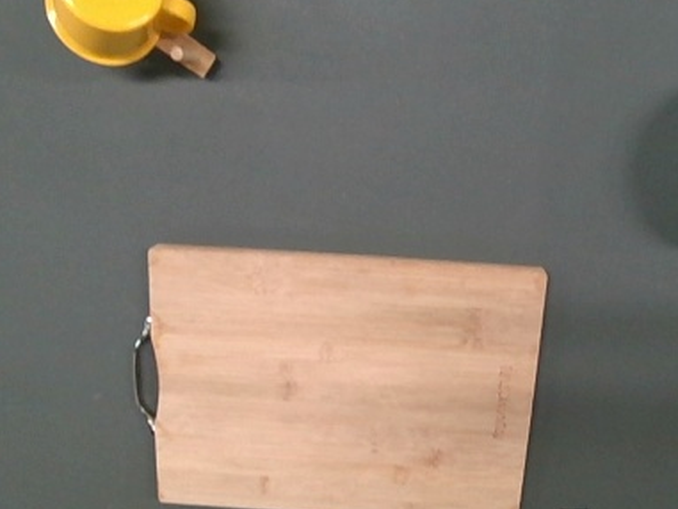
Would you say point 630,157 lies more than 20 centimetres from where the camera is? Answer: yep
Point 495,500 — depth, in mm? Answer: roughly 606 millimetres
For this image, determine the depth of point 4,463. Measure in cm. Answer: roughly 65.6 centimetres
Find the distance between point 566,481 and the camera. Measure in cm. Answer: roughly 60.5 centimetres
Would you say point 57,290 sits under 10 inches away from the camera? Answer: nope
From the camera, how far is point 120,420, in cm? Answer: roughly 63.6 centimetres
